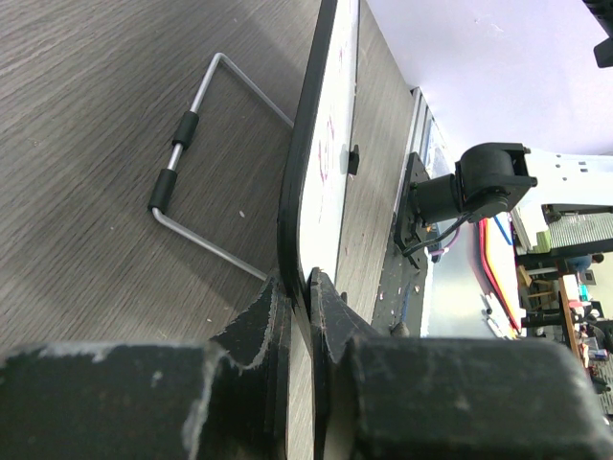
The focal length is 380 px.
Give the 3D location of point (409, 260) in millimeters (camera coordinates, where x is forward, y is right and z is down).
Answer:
(492, 133, 37)

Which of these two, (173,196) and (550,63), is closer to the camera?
(173,196)

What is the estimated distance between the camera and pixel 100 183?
194 mm

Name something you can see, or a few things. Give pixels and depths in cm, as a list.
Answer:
- whiteboard (295,183): 10.6 cm

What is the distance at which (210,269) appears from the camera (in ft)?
0.78

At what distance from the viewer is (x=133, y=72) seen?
0.739 feet

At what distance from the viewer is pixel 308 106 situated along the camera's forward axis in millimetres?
116

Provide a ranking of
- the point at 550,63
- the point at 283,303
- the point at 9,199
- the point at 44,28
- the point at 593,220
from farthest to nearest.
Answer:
the point at 593,220 > the point at 550,63 > the point at 44,28 > the point at 9,199 > the point at 283,303

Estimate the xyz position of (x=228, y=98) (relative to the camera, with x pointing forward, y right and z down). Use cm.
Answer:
(28.8, -6.1, -10.3)

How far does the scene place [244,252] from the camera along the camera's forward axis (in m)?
0.27

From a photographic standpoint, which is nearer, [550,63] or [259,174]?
[259,174]

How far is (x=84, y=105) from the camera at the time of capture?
0.20m

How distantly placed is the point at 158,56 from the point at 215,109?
50 millimetres

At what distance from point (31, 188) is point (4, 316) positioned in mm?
57

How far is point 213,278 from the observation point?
0.24 meters

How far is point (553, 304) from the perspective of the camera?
112.38 inches

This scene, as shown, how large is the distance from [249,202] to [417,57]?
1.802ft

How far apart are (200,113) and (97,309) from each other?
148 mm
